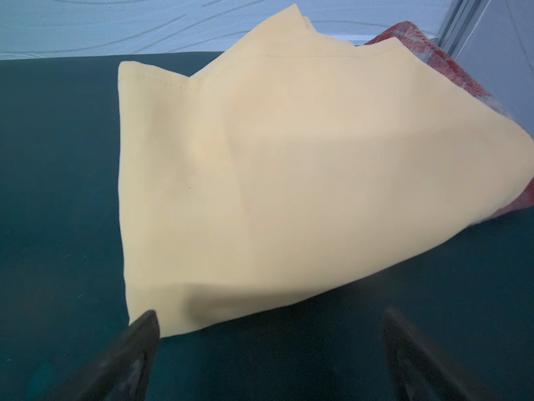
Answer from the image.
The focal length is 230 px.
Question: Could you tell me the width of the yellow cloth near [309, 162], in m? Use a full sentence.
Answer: The physical width of the yellow cloth near [309, 162] comes out to 0.227m.

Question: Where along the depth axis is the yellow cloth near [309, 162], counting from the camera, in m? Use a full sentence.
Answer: From the look of it, the yellow cloth near [309, 162] is 0.146m from the camera.

